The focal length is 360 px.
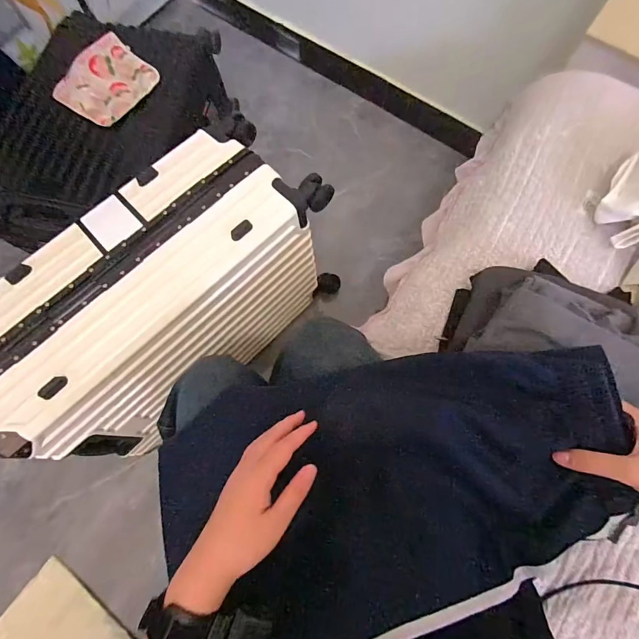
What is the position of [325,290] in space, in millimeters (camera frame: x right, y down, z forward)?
(16, -80, 988)

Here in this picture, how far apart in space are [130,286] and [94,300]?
62 mm

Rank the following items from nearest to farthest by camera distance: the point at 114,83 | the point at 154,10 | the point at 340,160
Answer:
the point at 114,83 → the point at 340,160 → the point at 154,10

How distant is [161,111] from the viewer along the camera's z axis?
90.0 centimetres

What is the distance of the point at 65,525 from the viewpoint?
0.872m

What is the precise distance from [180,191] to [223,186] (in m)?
0.077

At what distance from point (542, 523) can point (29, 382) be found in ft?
2.217

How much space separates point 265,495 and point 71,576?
886mm

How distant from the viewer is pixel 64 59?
960 mm

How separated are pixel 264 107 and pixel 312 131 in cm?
16.3

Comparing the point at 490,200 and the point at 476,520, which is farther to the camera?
the point at 490,200

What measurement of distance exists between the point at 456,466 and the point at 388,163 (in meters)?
0.970

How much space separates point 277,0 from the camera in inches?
57.21

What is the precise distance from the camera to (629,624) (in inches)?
17.95

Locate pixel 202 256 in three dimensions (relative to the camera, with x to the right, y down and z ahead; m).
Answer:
(-0.190, -0.102, 0.582)

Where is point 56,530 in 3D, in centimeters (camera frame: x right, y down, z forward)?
(-64.5, 51.5, 87.0)

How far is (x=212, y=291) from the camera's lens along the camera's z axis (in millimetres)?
594

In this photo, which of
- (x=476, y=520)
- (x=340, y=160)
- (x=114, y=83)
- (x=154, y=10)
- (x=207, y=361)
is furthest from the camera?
(x=154, y=10)

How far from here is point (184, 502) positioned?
1.376 feet

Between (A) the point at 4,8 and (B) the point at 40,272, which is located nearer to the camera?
(B) the point at 40,272

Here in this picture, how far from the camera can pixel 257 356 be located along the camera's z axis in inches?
36.18

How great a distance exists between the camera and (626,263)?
22.52 inches

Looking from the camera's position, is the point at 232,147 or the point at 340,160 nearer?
the point at 232,147
